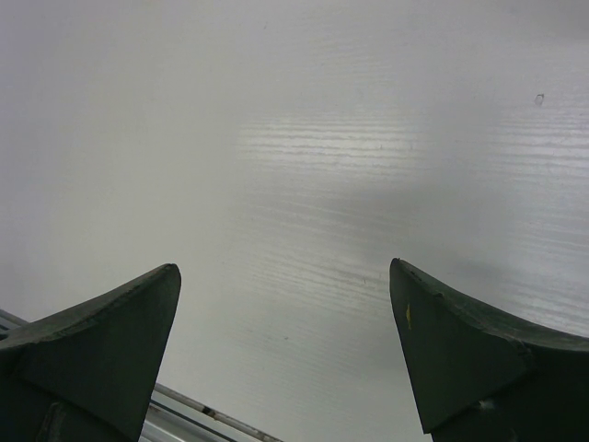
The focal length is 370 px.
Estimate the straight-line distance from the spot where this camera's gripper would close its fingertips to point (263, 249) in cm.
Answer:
10.2

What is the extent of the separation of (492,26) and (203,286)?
0.243 metres

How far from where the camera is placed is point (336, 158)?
0.220m

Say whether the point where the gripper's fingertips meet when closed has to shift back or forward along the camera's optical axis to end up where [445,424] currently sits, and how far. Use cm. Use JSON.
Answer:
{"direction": "back", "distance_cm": 5.4}

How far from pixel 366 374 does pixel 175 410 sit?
0.589 feet

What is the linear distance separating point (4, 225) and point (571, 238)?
516 mm

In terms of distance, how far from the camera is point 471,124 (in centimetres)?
18.6

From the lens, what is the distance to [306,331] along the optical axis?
24.0cm

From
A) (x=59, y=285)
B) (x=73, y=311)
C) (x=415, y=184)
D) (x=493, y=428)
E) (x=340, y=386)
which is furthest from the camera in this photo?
(x=59, y=285)

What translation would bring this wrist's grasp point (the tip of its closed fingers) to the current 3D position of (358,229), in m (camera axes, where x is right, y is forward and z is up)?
(0.042, 0.068, 0.016)

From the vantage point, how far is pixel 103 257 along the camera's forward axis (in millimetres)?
329

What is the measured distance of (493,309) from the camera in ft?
0.304

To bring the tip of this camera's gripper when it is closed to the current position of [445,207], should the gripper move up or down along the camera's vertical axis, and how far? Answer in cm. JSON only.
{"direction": "up", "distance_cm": 2.8}

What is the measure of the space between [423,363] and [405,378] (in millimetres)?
116

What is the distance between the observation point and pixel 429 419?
107mm

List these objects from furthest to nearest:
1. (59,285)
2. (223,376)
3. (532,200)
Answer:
(59,285) → (223,376) → (532,200)

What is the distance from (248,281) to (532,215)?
0.578 ft

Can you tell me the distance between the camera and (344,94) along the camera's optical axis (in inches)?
8.46

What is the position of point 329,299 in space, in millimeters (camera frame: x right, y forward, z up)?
(21, 230, -48)

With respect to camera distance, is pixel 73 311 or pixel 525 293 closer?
pixel 73 311

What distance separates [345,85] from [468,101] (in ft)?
0.226

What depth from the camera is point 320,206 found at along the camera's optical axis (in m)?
0.228

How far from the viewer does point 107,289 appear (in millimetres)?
331

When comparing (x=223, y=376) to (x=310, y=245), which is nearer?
(x=310, y=245)

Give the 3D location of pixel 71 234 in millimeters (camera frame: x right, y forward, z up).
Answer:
(-218, 349, -10)

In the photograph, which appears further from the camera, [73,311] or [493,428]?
[73,311]

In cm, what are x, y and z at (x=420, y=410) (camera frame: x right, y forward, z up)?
(4.0, 11.6, -6.0)
